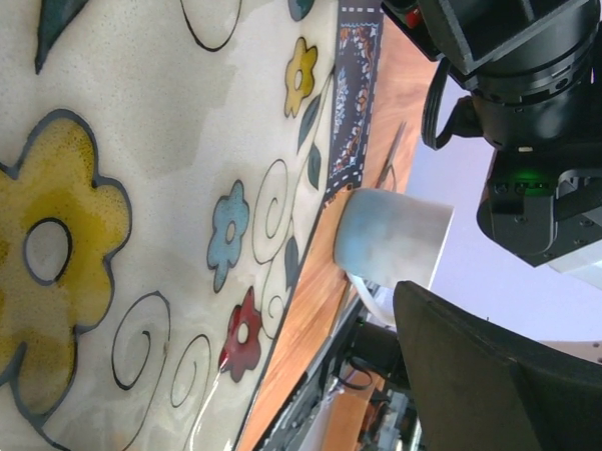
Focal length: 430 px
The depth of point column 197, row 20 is 13.3 cm.
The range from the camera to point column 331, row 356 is 50.2 cm.
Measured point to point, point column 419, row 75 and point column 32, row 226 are 53.8 cm apart.
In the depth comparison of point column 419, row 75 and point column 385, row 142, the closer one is point column 385, row 142.
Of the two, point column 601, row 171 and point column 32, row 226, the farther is point column 601, row 171.
